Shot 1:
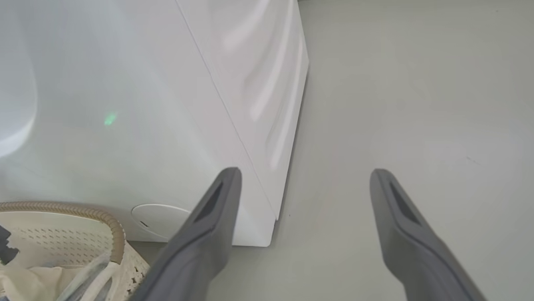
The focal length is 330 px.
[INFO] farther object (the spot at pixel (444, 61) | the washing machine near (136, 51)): The spot at pixel (444, 61).
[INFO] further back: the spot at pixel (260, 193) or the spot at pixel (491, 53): The spot at pixel (491, 53).
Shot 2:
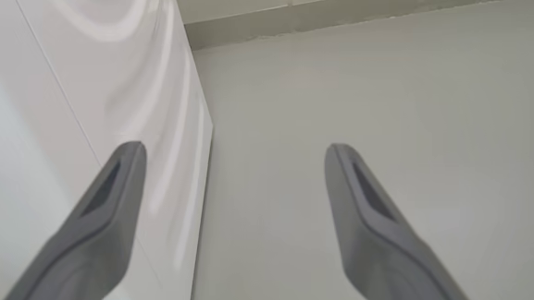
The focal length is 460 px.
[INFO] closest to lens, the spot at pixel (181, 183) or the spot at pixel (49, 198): The spot at pixel (49, 198).
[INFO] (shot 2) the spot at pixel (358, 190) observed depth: 0.10 metres.
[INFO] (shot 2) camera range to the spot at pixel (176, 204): 0.55 metres.
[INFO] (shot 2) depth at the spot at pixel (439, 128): 0.74 metres.
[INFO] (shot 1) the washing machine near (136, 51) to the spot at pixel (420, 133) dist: 0.45 metres.
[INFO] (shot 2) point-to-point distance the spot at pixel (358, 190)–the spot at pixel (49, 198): 0.28 metres.
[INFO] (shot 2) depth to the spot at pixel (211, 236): 0.65 metres.
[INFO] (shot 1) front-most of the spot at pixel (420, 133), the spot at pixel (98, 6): The spot at pixel (98, 6).
